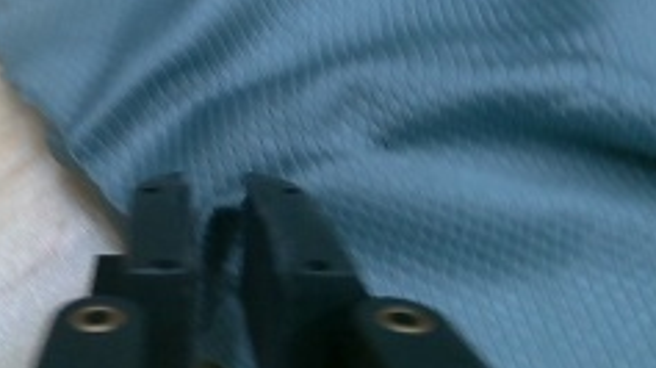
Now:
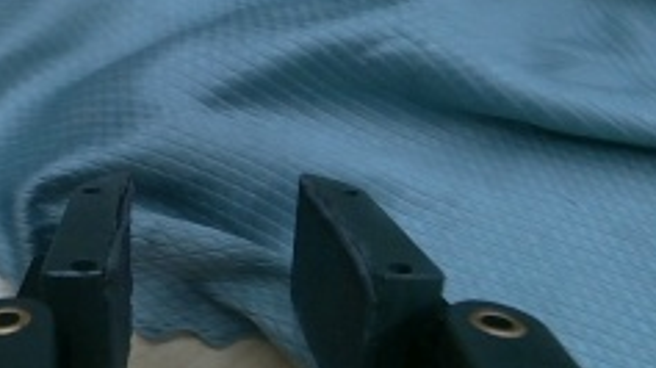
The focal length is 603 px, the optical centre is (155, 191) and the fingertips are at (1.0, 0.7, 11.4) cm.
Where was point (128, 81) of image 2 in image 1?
[277, 109]
